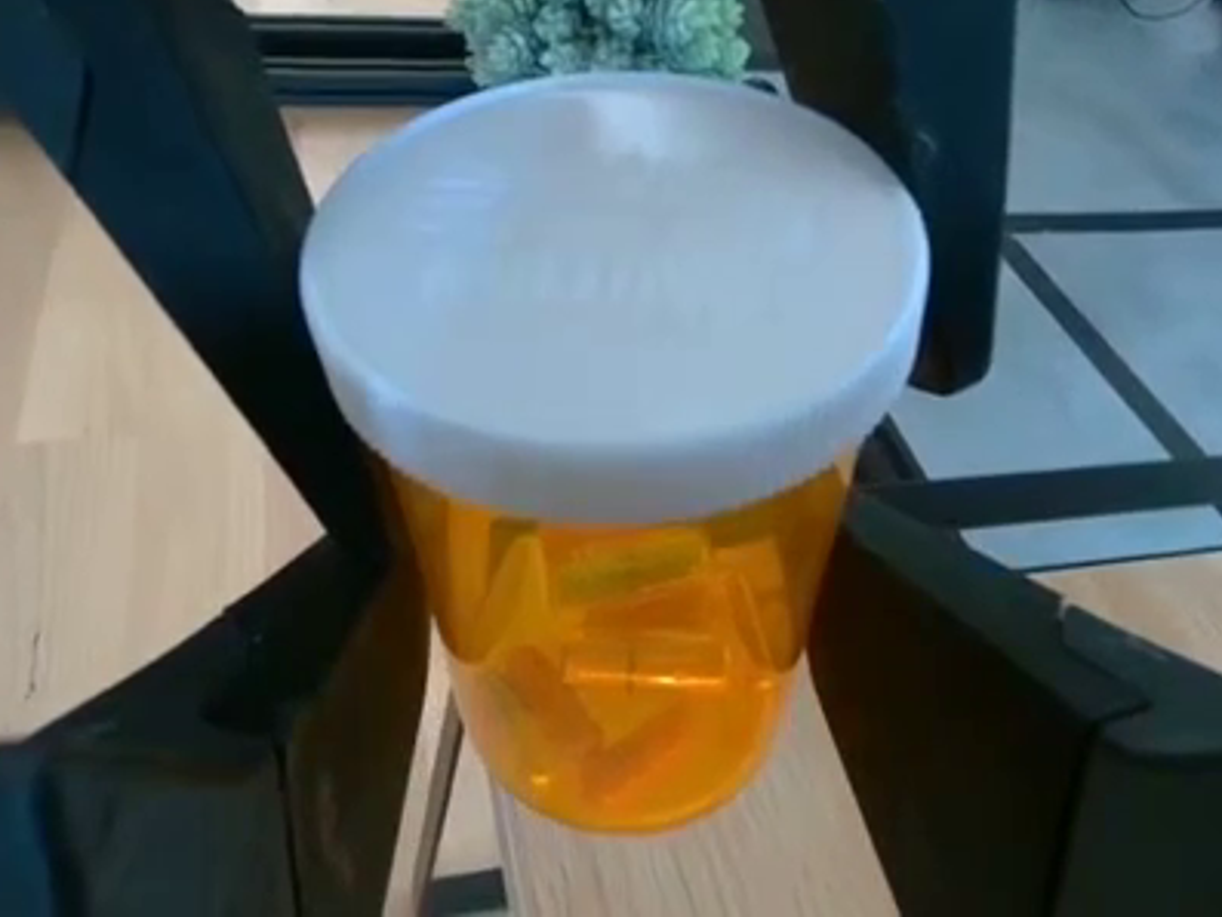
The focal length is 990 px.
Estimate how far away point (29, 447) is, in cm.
37.9
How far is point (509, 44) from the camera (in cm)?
47.2
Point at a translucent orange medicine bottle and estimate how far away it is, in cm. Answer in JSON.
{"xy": [617, 256], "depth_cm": 8.0}
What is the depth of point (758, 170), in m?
0.087
